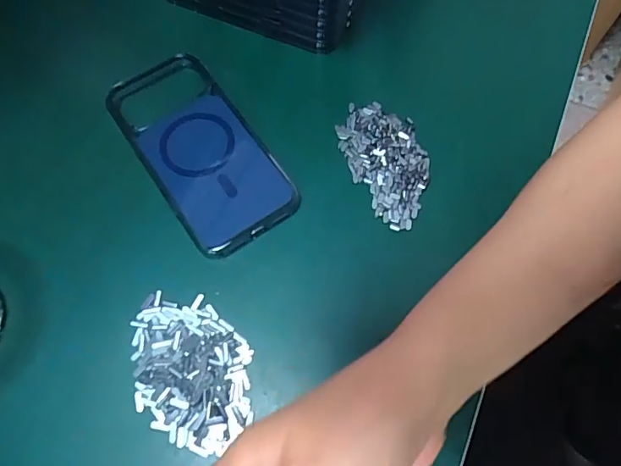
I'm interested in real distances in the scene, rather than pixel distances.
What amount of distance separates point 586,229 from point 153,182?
0.272 m

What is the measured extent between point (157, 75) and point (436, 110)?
373 millimetres

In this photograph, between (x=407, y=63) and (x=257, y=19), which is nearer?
(x=257, y=19)

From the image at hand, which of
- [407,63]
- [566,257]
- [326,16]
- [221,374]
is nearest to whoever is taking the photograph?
[566,257]

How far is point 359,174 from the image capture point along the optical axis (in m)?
0.357

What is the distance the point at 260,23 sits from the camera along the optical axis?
40.1 cm

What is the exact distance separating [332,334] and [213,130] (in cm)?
17.2

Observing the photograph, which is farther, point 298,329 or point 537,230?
point 298,329

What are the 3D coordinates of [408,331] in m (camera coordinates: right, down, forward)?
(0.044, 0.044, 0.219)

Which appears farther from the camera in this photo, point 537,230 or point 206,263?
point 206,263

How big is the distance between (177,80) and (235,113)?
58 mm

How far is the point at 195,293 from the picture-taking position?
322 mm

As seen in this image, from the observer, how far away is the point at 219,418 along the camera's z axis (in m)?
0.285

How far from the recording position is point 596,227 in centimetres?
23.0

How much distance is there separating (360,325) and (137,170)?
0.193 m

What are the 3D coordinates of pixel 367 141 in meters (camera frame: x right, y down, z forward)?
(0.042, -0.068, 0.362)

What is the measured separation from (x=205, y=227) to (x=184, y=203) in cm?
2.4

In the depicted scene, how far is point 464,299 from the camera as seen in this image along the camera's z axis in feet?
0.724

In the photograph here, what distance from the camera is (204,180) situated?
34.6 centimetres

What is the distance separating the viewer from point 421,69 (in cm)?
57.6

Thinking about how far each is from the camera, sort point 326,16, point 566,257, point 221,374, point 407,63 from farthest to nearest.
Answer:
point 407,63, point 326,16, point 221,374, point 566,257

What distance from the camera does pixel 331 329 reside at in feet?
1.053

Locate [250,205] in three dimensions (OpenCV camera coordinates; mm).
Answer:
(-42, -19, 341)
